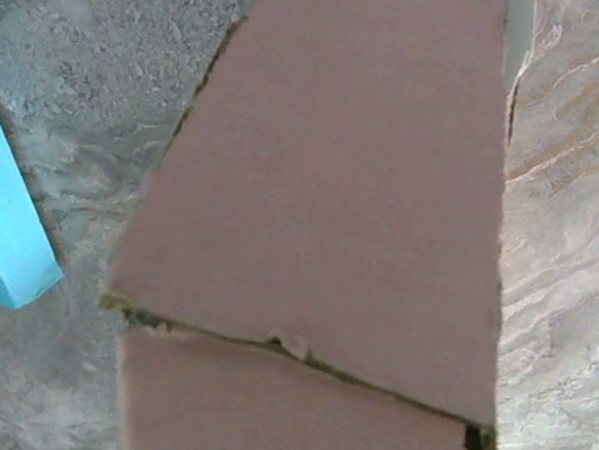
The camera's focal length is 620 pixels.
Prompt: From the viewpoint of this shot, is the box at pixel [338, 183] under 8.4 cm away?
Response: yep

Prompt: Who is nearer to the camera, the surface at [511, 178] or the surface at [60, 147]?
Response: the surface at [511, 178]

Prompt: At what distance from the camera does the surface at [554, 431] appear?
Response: 28.2 cm

